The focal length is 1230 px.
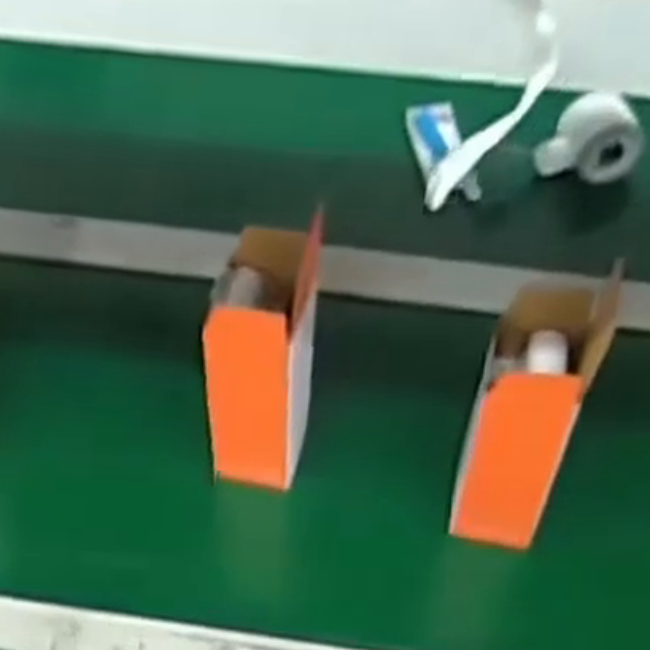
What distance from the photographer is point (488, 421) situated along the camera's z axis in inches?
30.00

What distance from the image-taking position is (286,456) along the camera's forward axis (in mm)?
858

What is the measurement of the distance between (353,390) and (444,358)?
0.320ft

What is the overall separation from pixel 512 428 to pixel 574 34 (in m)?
0.379

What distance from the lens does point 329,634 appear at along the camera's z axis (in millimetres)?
1203

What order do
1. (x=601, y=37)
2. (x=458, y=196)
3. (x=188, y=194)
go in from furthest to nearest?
1. (x=188, y=194)
2. (x=458, y=196)
3. (x=601, y=37)

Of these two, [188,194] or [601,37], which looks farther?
[188,194]

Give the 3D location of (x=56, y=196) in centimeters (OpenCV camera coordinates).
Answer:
(-27.0, -12.8, 124.7)

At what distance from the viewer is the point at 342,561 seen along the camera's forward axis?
46.89 inches

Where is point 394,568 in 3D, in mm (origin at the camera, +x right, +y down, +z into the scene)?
(67, 232, 1168)

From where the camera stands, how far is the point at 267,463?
0.863m

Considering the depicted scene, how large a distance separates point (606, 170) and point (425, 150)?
15.1cm

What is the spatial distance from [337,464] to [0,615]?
1.449 ft

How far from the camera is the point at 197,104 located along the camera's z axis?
1.202m

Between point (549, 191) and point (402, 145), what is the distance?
5.39 inches

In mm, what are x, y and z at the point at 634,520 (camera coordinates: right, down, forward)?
(384, 245, 1555)

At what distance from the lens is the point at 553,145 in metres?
1.072

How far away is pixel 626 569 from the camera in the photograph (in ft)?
5.110

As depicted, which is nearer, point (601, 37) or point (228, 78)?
point (601, 37)

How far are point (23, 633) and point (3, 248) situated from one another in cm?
36.1

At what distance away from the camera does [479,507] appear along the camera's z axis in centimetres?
81.2

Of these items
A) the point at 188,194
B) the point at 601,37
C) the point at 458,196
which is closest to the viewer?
the point at 601,37
